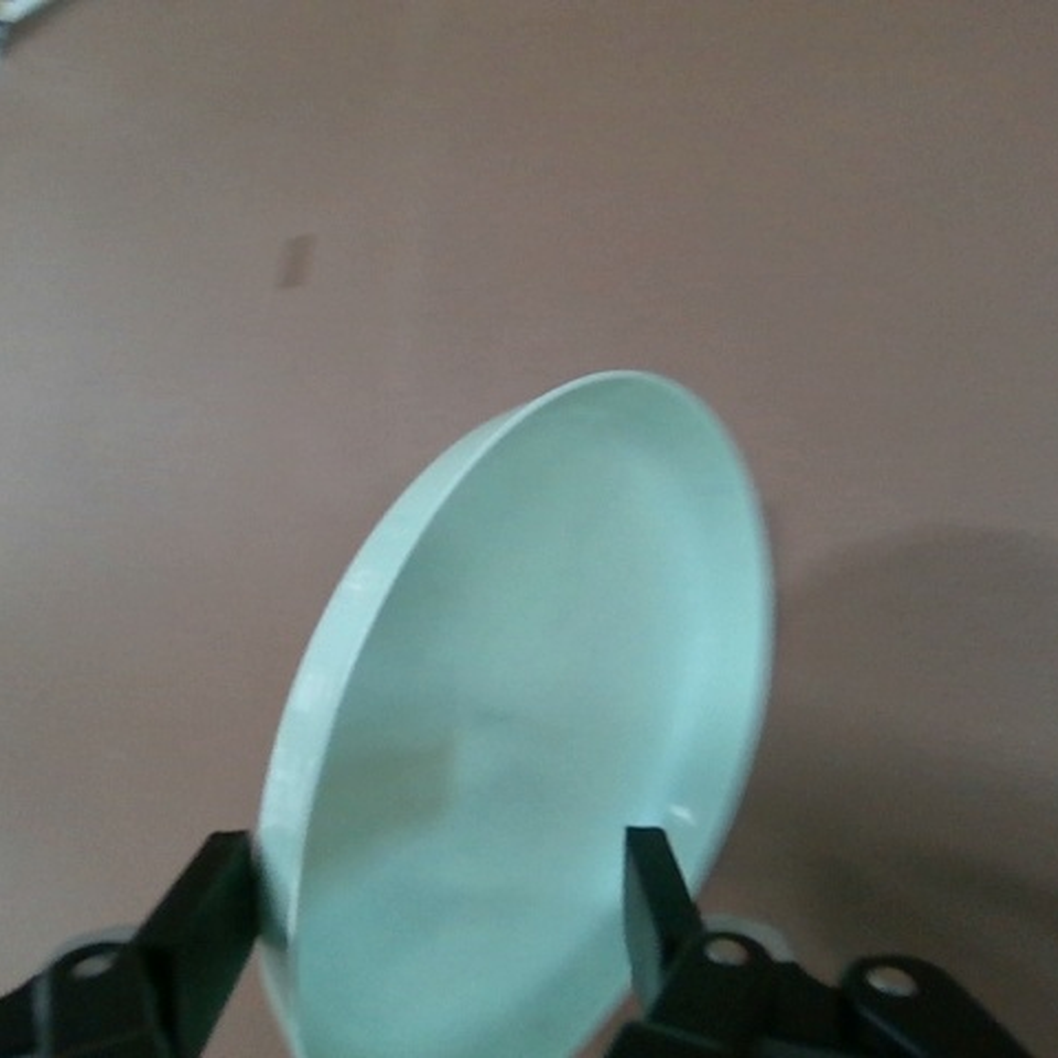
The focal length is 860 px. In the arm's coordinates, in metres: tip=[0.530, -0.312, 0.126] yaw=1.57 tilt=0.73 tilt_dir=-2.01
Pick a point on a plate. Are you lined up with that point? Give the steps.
Plate: at (530, 682)
Spot straight below the gripper: (442, 861)
Gap right in the image ≈ -0.005 m (measured in the arm's xy plane; from this camera angle, the point appears right of the landing spot)
Gap up in the image ≈ 0.035 m
Image right, in the arm's axes = (cos(yaw), sin(yaw)) = (cos(1.57), sin(1.57)) = (0.001, 1.000)
Image up, in the arm's axes = (-sin(yaw), cos(yaw)) = (-1.000, 0.001)
Move = gap right * image right + gap up * image up = -0.005 * (0.001, 1.000) + 0.035 * (-1.000, 0.001) = (-0.035, -0.005) m
New position = tip + move = (0.530, -0.312) + (-0.035, -0.005) = (0.495, -0.317) m
Length of the move = sqrt((-0.035)^2 + (-0.005)^2) = 0.035 m
Lined up (within 0.02 m)? 0.035 >= 0.02, so no
